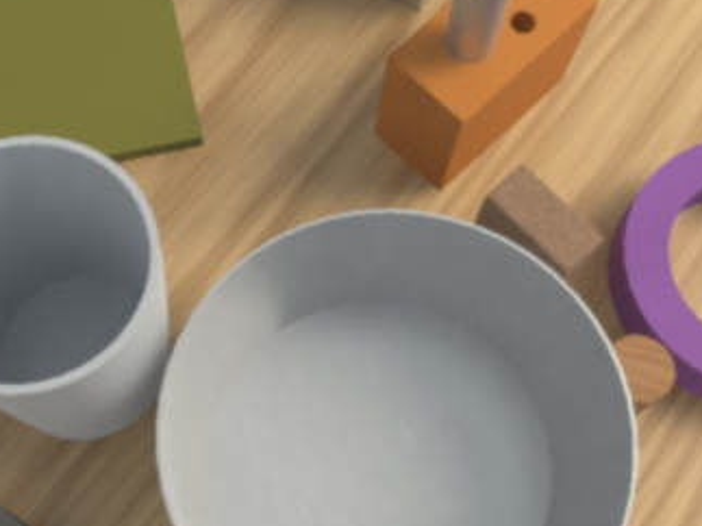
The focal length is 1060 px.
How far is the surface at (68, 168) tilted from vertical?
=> 3°
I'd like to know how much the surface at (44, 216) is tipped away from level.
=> 86°
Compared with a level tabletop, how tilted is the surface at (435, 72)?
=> 0°
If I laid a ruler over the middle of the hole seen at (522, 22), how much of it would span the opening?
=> 1.0 cm
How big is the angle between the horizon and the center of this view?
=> 69°
